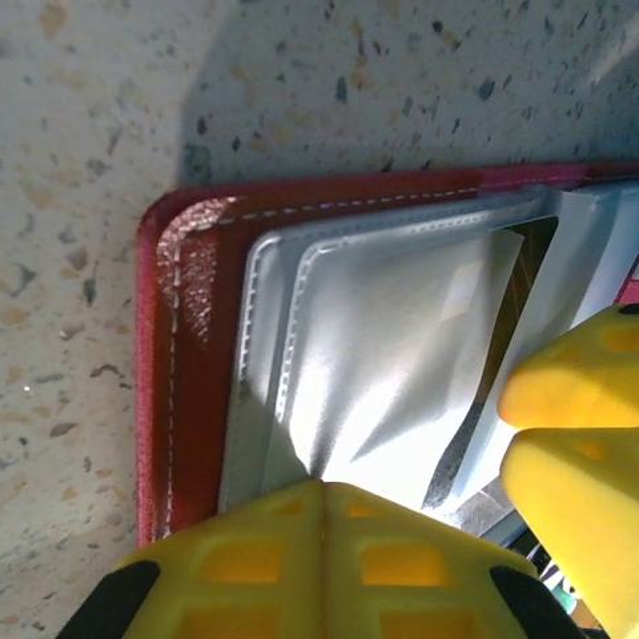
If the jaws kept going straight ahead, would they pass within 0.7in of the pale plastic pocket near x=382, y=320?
No.

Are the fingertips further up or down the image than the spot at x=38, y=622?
Up.

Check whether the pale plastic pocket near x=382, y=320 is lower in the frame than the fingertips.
No.

